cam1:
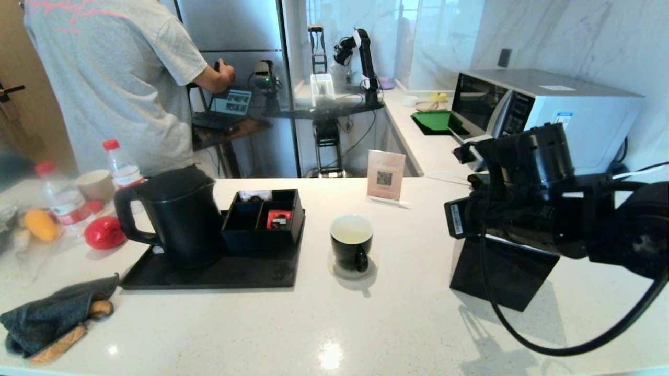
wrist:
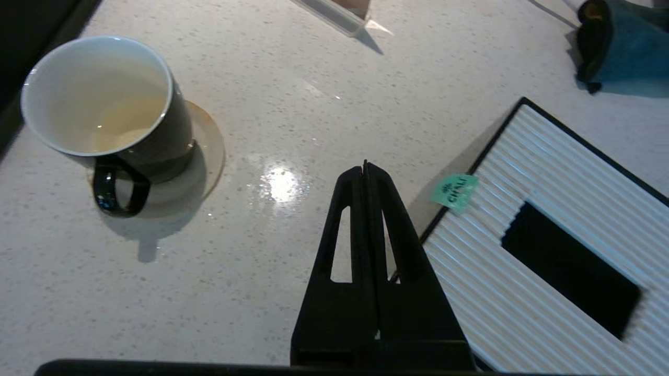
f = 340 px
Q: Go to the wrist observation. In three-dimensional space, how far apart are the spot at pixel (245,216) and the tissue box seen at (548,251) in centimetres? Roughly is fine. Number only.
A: 23
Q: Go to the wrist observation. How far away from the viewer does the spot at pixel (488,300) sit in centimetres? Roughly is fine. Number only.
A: 15
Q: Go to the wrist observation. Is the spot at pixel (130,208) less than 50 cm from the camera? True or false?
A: true
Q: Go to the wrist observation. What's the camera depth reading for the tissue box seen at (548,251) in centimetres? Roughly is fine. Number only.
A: 16
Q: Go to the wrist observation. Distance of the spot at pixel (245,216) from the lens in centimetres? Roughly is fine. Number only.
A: 30
